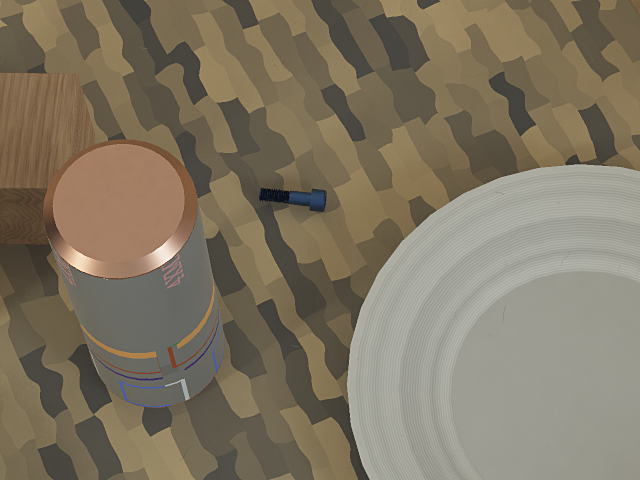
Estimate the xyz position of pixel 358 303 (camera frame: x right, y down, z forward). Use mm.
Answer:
(16, 26, 774)

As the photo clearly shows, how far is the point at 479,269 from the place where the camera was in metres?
0.769

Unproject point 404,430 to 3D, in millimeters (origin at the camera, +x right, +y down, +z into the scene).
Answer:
(33, 74, 737)

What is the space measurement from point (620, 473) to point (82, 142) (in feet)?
0.832

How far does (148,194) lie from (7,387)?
6.01 inches

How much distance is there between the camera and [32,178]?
74.4cm

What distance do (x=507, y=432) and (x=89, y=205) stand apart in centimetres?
20.0

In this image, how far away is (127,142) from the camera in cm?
65.8

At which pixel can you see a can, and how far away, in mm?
(137, 270), 639 mm

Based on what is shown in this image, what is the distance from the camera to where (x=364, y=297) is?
0.775 metres

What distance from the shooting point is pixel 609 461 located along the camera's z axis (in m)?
0.739

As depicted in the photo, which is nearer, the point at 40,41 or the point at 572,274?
the point at 572,274

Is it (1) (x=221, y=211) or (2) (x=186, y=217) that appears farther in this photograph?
(1) (x=221, y=211)

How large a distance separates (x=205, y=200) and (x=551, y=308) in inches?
5.94

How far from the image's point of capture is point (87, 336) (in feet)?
2.337

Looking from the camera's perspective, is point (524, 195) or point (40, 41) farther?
point (40, 41)

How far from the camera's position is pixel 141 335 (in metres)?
0.685

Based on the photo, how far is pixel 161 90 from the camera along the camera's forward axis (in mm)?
819
